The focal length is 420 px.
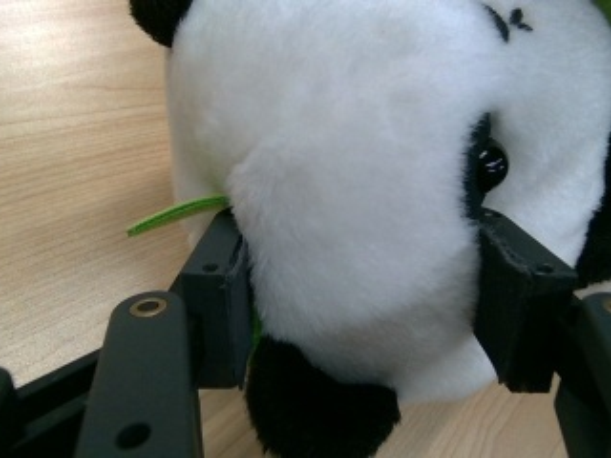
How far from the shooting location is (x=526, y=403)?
0.17 meters

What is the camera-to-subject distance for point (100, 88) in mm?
179

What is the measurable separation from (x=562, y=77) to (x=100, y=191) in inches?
5.87

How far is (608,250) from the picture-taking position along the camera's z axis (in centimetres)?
10.8

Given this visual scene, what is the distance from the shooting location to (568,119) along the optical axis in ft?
0.30

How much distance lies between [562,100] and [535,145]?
0.01 m

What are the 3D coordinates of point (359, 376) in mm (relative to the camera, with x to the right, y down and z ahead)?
(11, 29, 82)

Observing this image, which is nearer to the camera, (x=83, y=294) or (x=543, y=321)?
(x=543, y=321)

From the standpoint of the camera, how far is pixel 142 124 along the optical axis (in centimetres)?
17.7

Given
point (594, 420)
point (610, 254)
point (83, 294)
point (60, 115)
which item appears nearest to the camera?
point (594, 420)

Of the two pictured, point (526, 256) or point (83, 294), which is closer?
point (526, 256)

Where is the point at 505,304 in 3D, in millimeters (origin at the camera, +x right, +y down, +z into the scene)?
(34, 13, 70)

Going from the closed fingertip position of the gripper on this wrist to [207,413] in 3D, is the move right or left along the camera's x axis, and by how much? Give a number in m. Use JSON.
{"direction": "left", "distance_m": 0.043}

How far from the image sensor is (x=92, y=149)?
16.3 cm

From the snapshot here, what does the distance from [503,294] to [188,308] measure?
5.5 centimetres

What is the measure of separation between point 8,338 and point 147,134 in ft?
0.30

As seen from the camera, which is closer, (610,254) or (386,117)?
(386,117)

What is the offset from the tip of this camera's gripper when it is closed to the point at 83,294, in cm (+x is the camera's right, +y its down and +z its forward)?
(-8.4, 1.9, 2.3)

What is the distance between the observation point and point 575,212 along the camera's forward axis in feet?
0.30

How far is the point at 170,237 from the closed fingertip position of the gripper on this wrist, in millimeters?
76

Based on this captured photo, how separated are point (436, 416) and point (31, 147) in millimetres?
181

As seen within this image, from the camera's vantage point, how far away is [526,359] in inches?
2.70

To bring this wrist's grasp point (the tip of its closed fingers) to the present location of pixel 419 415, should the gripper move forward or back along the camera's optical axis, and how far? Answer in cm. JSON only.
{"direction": "forward", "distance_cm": 4.2}

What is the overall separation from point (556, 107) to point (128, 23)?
0.20 m

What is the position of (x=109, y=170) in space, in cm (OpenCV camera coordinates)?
(-7.5, -2.2, 16.1)

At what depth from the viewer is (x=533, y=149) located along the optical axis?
0.290ft

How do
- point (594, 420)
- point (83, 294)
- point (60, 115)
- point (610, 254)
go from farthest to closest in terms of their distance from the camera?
1. point (60, 115)
2. point (83, 294)
3. point (610, 254)
4. point (594, 420)
